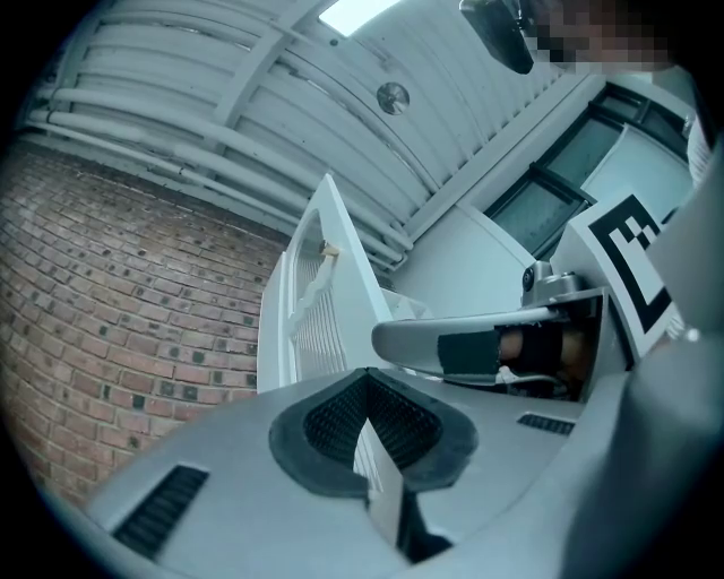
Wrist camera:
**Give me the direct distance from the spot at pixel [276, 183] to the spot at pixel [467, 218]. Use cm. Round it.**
Close to 156 cm.

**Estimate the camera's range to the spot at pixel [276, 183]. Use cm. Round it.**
I'd estimate 85 cm.

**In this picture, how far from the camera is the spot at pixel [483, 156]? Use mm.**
About 1219 mm from the camera.

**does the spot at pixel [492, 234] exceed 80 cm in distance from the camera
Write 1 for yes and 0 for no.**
1

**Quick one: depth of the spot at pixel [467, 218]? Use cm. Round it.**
137 cm.

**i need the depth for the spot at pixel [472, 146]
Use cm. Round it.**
The camera is 121 cm from the spot at pixel [472, 146].

